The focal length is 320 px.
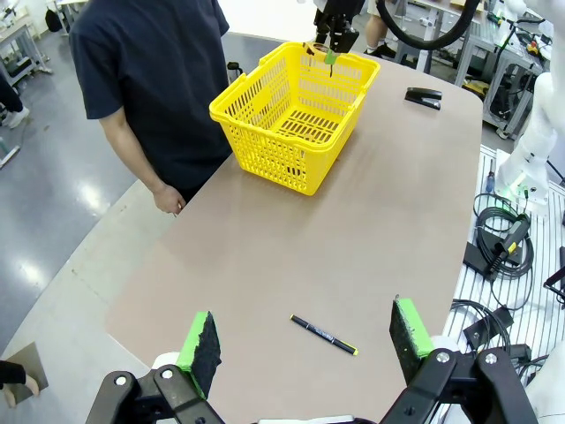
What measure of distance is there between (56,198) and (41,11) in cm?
396.7

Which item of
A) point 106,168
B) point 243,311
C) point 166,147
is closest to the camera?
point 243,311

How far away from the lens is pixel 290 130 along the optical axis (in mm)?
815

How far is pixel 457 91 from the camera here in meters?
0.948

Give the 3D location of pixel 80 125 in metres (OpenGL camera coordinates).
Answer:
(-1.717, 0.767, -2.284)

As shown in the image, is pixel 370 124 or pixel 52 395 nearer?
pixel 370 124

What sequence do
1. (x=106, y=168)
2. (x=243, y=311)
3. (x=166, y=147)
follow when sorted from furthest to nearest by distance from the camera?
(x=106, y=168), (x=166, y=147), (x=243, y=311)

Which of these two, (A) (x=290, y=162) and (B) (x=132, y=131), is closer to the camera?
(A) (x=290, y=162)

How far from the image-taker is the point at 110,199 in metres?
1.835

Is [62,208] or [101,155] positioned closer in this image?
[62,208]

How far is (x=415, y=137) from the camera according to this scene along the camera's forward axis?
80.7cm

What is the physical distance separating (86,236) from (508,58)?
3.041 metres

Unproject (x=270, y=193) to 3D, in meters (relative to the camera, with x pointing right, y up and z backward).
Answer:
(-0.024, 0.048, -0.705)

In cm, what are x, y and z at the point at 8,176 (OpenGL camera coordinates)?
(-233.6, 33.6, -199.7)

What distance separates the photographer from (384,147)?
0.783 metres

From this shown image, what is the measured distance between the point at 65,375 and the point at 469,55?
3224 mm

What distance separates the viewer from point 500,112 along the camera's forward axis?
206.7 cm

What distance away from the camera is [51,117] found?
2.404 metres

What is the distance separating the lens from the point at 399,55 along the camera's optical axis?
2.388 metres

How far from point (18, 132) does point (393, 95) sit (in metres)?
3.319

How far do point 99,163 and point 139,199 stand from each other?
1.876 ft

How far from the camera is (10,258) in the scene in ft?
5.195

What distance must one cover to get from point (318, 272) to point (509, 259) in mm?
585
